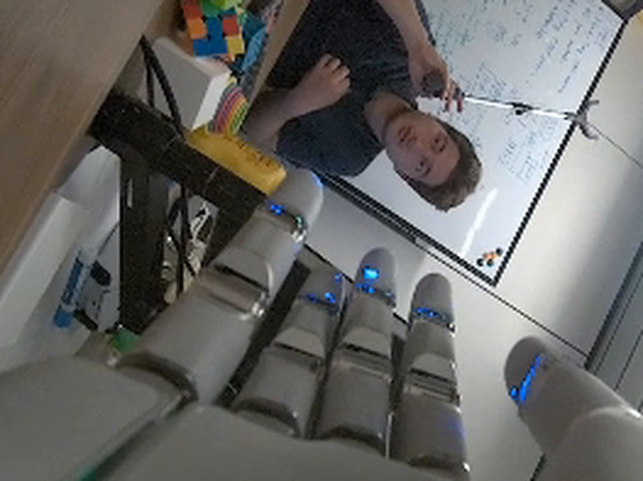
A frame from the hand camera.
[request] Which one is less deep in the scene, pixel (55, 111) or pixel (597, 274)?
[A] pixel (55, 111) [B] pixel (597, 274)
[reply] A
[request] Which one is less deep in the scene, pixel (50, 303) or pixel (624, 6)?
[A] pixel (624, 6) [B] pixel (50, 303)
[reply] B
[request] If I'm looking through this camera, how far away is pixel (636, 177)?
[A] 3.96 m [B] 6.86 m [C] 11.87 m [D] 2.29 m
[reply] D
[request] camera to pixel (595, 289) distance pls
[A] 4.61 m [B] 2.26 m
[reply] B
[request] Quick one: depth of pixel (451, 42)?
[A] 3.71 m [B] 2.06 m
[reply] B
